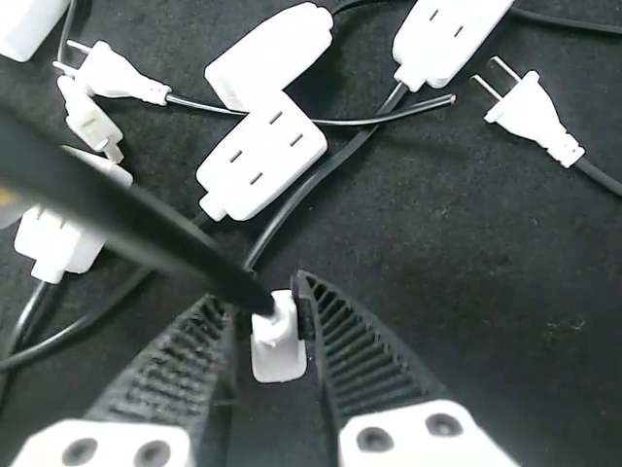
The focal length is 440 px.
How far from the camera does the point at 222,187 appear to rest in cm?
16.7

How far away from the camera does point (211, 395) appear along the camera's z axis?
8.4 centimetres

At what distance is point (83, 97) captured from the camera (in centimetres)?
19.7

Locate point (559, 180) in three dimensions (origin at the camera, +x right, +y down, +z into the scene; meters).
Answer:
(0.100, -0.018, 0.176)

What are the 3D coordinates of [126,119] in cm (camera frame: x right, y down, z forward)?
(-8.3, -5.0, 20.6)

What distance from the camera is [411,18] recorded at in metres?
0.178

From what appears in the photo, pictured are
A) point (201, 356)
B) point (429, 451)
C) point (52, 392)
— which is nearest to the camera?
point (429, 451)

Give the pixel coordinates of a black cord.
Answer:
[118,229]

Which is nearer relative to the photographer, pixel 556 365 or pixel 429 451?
pixel 429 451

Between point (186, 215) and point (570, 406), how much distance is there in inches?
6.61

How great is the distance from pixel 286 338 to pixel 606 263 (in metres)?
0.130

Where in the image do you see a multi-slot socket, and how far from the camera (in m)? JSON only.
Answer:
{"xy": [260, 157], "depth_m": 0.163}

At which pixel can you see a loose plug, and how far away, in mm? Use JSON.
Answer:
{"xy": [530, 109], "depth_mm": 174}

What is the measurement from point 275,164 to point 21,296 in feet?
0.431

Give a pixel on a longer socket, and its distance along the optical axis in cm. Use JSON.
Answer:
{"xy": [273, 53], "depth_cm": 17.6}

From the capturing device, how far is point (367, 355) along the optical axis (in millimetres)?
95

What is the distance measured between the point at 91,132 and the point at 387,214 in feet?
0.425

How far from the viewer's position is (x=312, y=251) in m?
0.183

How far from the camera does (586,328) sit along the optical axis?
0.541 feet

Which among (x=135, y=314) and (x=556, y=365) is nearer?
(x=556, y=365)

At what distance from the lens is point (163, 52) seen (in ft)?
0.691
